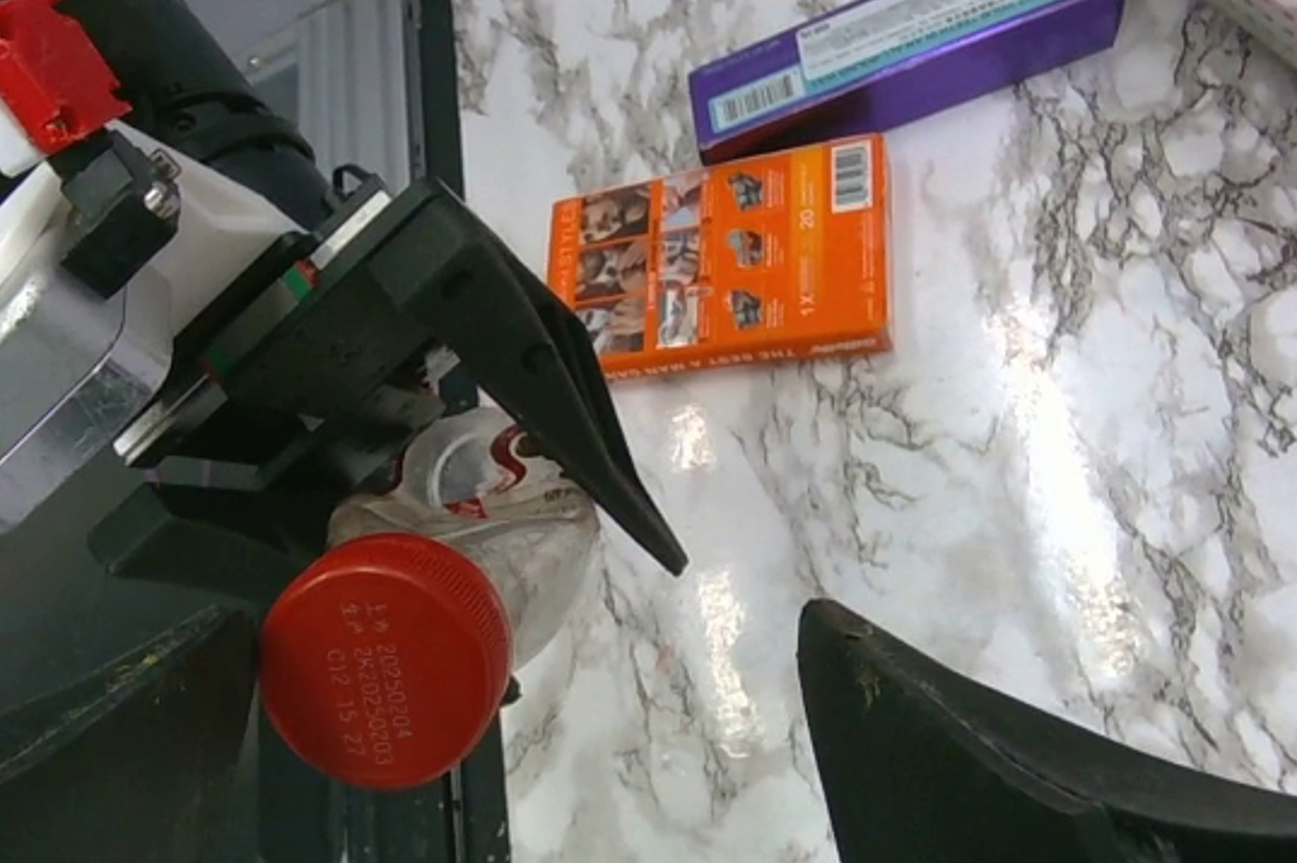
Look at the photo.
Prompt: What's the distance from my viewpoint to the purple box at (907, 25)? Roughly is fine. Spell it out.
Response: seventeen inches

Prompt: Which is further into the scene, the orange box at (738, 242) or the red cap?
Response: the orange box

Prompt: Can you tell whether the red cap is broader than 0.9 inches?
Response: yes

